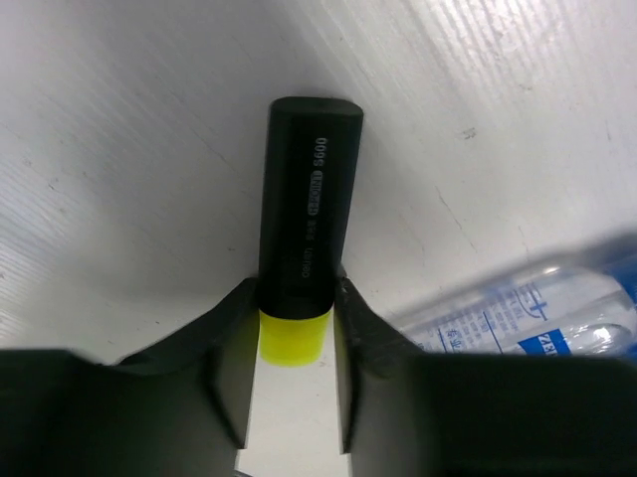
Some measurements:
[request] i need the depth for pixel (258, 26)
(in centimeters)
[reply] Approximately 9.1cm
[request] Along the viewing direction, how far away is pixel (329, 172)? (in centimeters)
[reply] Approximately 10.7cm
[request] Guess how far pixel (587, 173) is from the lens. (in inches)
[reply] Approximately 4.6in
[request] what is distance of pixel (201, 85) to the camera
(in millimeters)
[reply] Approximately 100mm
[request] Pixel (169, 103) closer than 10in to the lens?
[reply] Yes
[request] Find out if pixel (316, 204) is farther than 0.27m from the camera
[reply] No
